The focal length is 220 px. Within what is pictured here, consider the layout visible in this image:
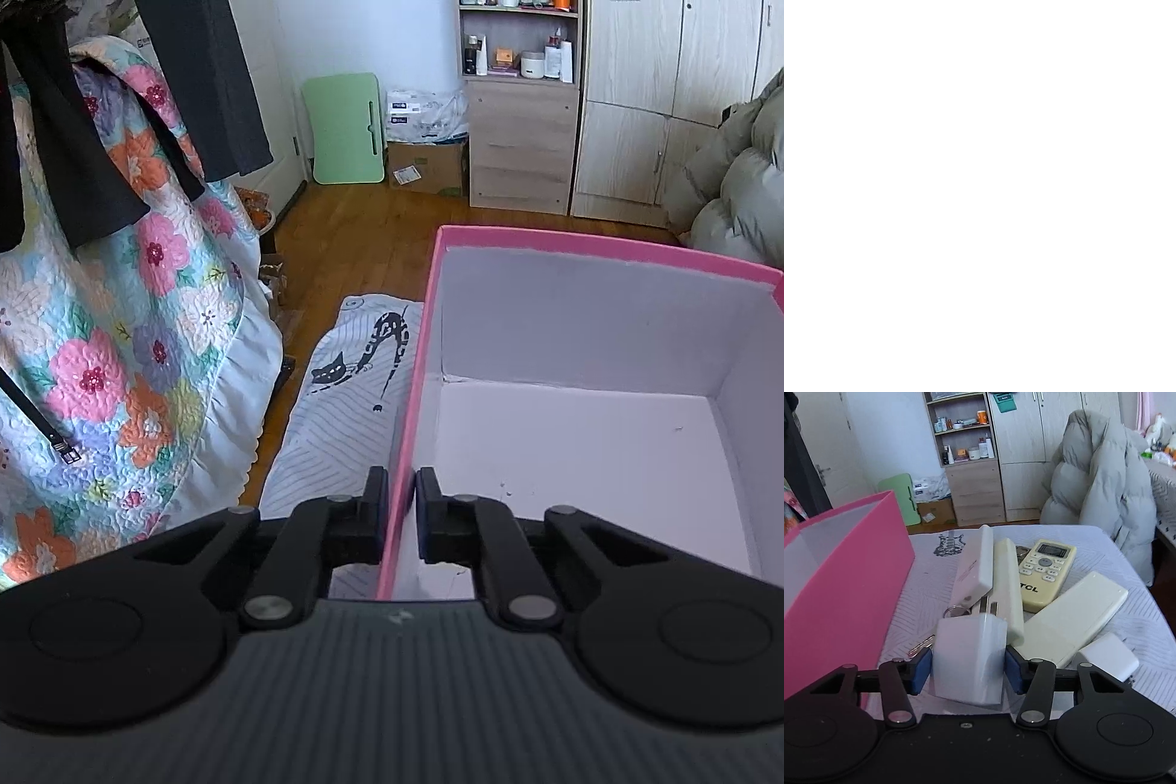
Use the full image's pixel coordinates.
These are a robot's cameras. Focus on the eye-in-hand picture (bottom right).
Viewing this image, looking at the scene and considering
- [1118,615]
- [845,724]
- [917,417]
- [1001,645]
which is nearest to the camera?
[845,724]

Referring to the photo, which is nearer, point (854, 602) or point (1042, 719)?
point (1042, 719)

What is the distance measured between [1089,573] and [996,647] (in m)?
0.157

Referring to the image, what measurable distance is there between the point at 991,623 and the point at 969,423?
196.5 cm

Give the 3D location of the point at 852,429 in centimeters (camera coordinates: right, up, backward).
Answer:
(-121.7, 160.0, -152.0)

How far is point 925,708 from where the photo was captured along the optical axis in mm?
151

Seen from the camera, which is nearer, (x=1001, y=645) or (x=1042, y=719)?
(x=1042, y=719)

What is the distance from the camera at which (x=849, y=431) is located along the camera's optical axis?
1.493m

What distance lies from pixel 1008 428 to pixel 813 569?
5.590 ft

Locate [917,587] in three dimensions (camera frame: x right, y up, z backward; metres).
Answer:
(-0.077, 0.001, -0.269)

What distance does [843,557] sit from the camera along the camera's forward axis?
153 mm

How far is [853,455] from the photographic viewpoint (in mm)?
1618

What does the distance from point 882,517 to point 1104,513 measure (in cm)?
60.4

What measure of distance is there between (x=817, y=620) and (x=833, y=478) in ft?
6.221

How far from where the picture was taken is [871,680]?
3.13 inches

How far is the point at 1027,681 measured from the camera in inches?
3.52

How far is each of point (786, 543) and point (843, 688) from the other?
340mm

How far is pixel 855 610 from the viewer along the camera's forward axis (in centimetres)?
16.5

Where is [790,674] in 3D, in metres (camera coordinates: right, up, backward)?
(-0.107, -0.048, -0.086)

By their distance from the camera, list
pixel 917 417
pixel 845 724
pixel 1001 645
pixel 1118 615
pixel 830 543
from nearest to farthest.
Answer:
1. pixel 845 724
2. pixel 1001 645
3. pixel 1118 615
4. pixel 830 543
5. pixel 917 417

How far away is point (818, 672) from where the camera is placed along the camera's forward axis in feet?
0.361

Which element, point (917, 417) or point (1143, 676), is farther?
point (917, 417)

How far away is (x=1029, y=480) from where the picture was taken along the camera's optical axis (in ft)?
5.556
